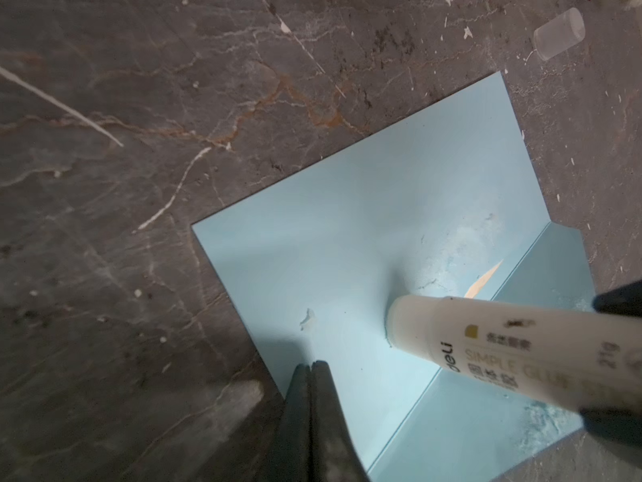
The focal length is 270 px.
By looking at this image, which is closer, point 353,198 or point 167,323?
point 167,323

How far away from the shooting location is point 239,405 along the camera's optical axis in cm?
8.9

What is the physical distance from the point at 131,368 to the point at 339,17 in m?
0.151

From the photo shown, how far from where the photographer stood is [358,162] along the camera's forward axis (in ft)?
0.393

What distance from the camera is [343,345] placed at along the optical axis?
0.359ft

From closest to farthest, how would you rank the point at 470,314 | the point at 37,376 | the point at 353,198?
the point at 37,376 < the point at 470,314 < the point at 353,198

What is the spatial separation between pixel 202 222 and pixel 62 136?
4.1 centimetres

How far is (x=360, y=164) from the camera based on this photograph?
120 mm

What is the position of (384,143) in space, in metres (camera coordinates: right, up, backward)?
(0.030, 0.044, -0.128)

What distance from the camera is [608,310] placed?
0.075 meters

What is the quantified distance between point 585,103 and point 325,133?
0.323m

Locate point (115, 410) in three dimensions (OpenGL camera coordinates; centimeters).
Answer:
(-5.6, -4.3, -7.3)

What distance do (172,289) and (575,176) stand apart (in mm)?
324

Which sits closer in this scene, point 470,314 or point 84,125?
point 84,125

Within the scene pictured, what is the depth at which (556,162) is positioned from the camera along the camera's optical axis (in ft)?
0.743

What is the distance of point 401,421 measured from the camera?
0.122 metres

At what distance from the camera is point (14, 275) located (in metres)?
0.064
